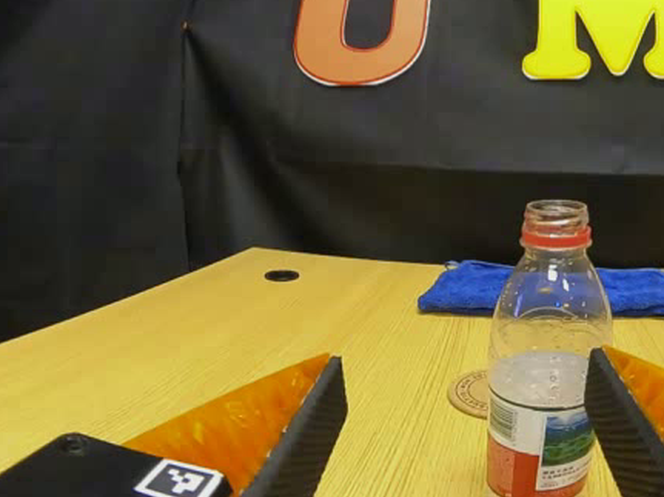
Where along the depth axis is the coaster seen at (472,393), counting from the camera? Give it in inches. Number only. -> 15.2
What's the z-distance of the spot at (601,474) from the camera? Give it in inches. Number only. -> 10.2
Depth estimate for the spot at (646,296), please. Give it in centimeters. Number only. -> 48.5
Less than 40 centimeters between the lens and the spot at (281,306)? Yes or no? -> No.
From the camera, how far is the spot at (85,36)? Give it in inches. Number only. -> 27.9
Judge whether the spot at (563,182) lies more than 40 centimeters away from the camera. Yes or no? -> Yes.
